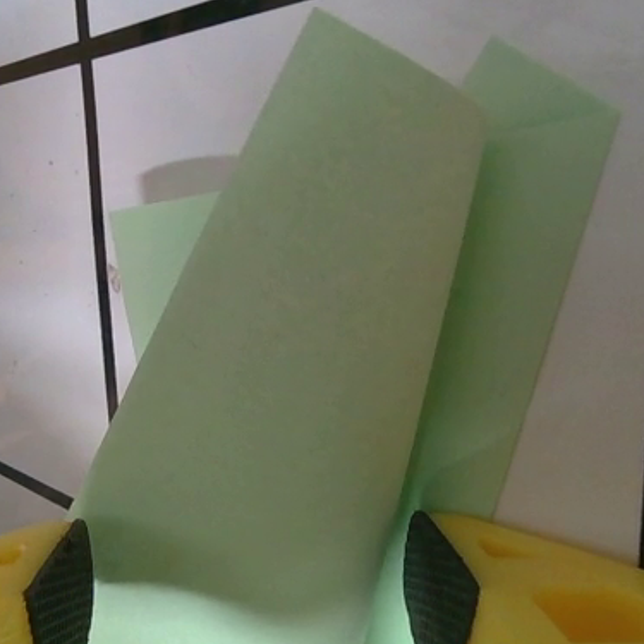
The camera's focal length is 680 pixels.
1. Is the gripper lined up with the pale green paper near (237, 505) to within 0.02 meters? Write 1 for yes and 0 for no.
1
